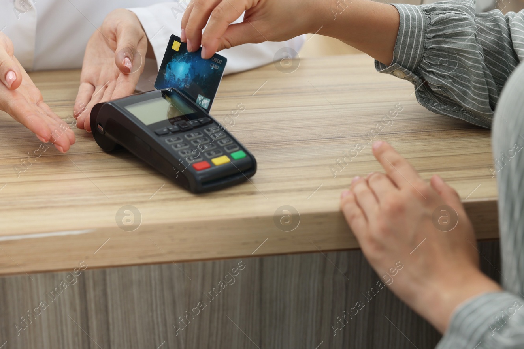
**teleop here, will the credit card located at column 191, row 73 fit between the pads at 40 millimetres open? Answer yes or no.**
no

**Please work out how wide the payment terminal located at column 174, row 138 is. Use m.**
0.069 metres

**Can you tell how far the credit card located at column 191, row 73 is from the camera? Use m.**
The depth is 0.823 metres.

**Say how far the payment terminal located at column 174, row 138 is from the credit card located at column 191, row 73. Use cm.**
The distance is about 11.3 centimetres.

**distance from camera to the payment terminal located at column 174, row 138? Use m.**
Somewhere near 0.732 metres.

